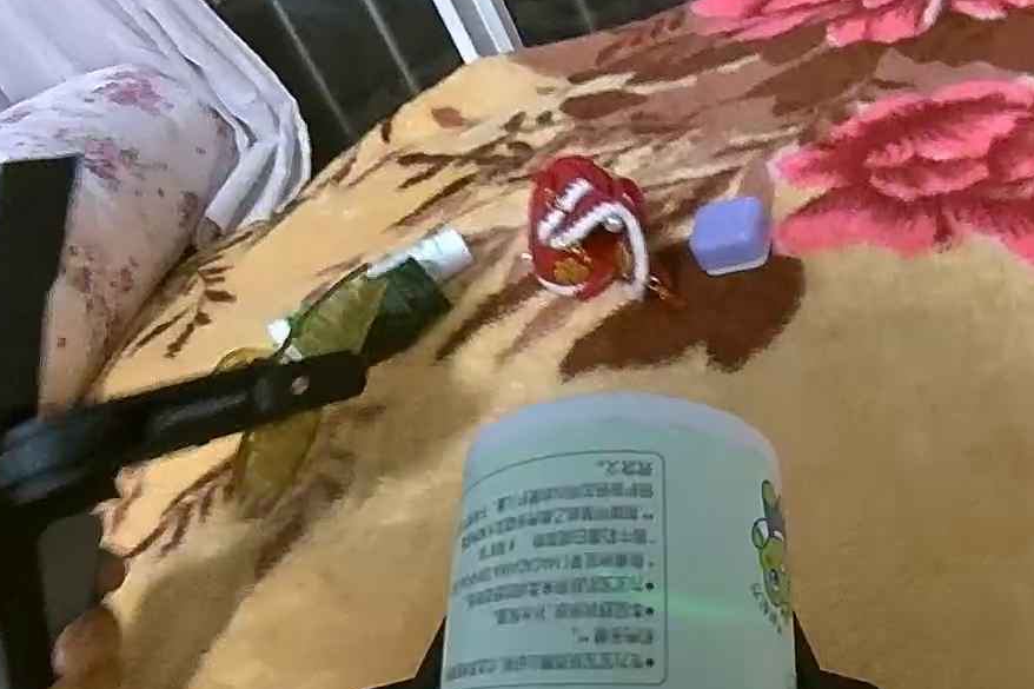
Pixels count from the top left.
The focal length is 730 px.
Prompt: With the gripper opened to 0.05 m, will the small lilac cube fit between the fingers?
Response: Yes.

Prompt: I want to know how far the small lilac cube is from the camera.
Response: Looking through the camera, the small lilac cube is about 0.288 m away.

